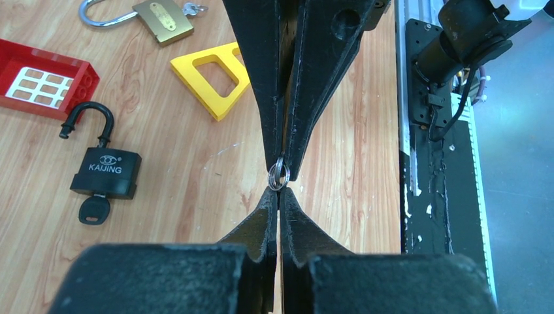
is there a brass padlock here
yes
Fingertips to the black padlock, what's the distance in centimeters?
22.4 centimetres
